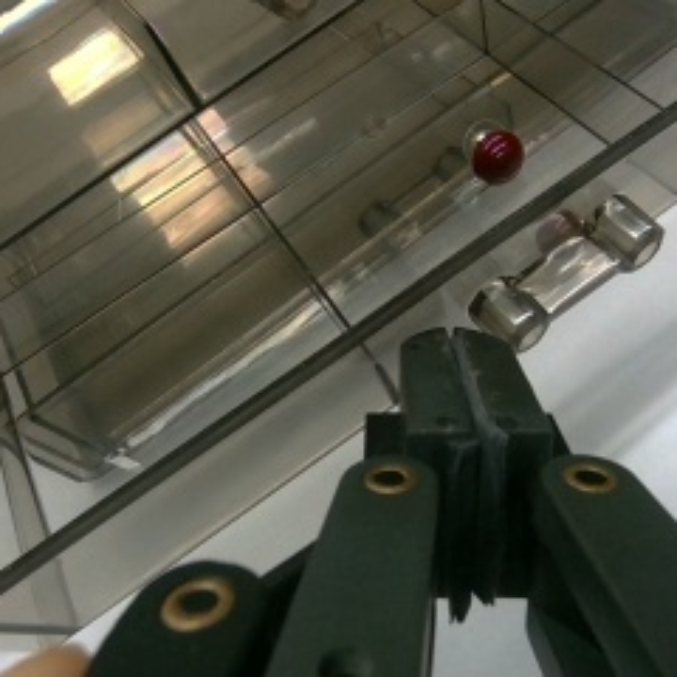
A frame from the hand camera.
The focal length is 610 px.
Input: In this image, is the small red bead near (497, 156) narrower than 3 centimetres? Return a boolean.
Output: True
